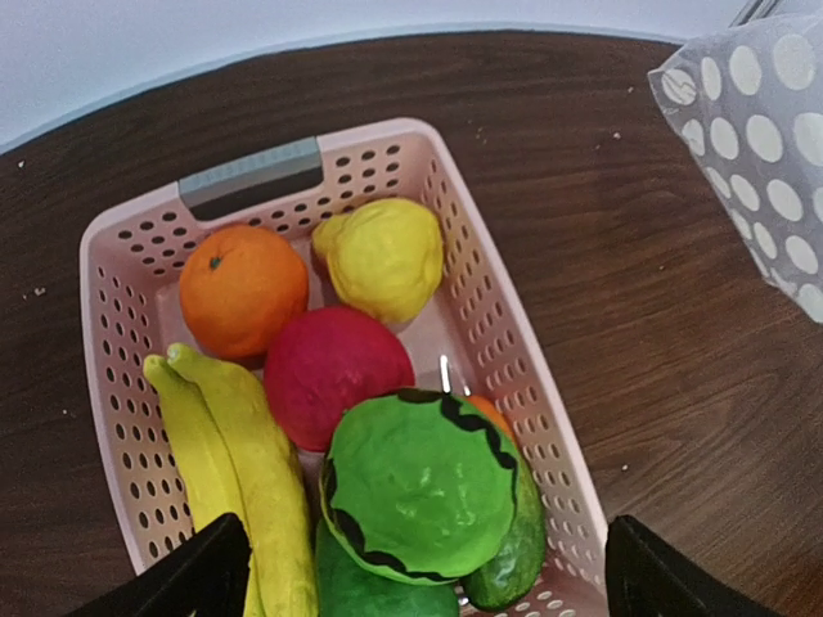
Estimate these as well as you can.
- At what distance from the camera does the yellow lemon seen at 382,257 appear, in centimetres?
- Close to 21.9 centimetres.
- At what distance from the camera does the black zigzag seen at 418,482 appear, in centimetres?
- Close to 13.5 centimetres.
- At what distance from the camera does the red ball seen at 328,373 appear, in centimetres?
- Close to 19.2 centimetres.
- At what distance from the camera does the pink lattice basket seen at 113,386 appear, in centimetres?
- Close to 18.0 centimetres.
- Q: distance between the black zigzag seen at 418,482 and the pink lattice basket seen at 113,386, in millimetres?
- 163 millimetres
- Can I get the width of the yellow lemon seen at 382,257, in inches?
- Maybe 2.6 inches.
